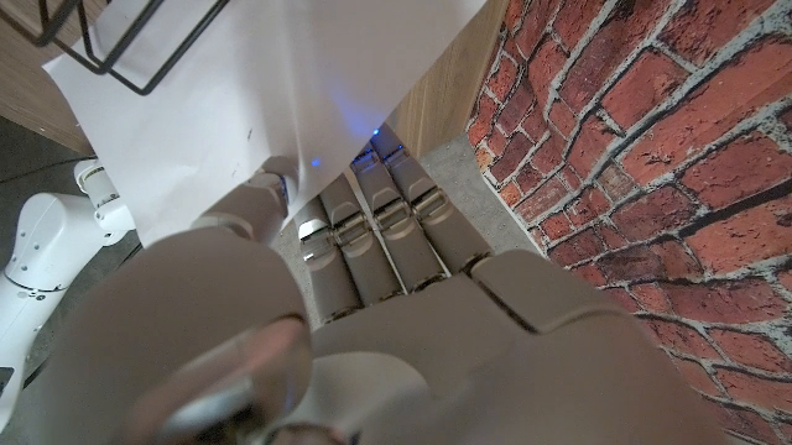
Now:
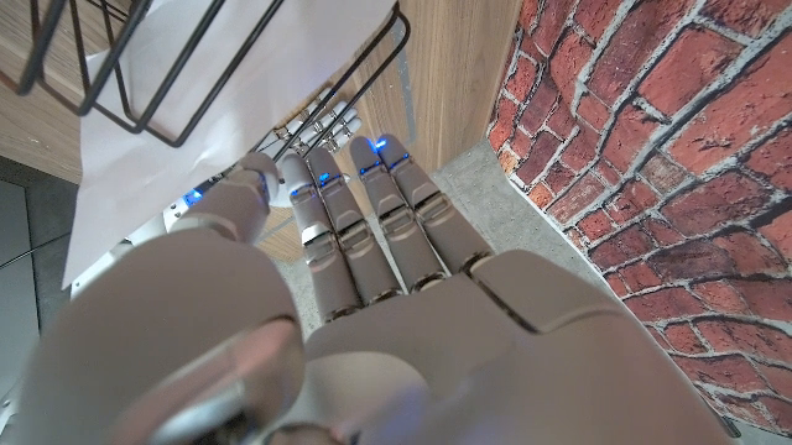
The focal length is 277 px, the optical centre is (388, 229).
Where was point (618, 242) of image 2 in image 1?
[574, 244]
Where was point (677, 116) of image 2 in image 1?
[631, 131]
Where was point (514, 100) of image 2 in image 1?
[494, 99]
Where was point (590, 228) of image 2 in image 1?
[552, 228]
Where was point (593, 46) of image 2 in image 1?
[567, 55]
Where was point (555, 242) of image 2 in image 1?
[519, 239]
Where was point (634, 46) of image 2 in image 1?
[601, 60]
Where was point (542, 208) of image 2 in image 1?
[511, 206]
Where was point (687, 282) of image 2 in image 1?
[627, 283]
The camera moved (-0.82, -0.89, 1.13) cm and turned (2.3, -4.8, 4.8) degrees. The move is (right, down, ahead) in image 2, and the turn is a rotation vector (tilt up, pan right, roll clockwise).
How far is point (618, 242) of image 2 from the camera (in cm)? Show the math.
Same point in image 1: (574, 244)
Lens distortion: small
Without the rotation = (574, 244) rotated by (-2.3, 4.8, -4.8) degrees = (611, 239)
Shift in x = 611 - 618 = -7 px, too small to triangulate
Depth: about 62.7 cm
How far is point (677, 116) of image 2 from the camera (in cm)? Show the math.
Same point in image 1: (631, 131)
Lens distortion: small, but non-square pixels can throw off triangulation
Depth: about 35.2 cm
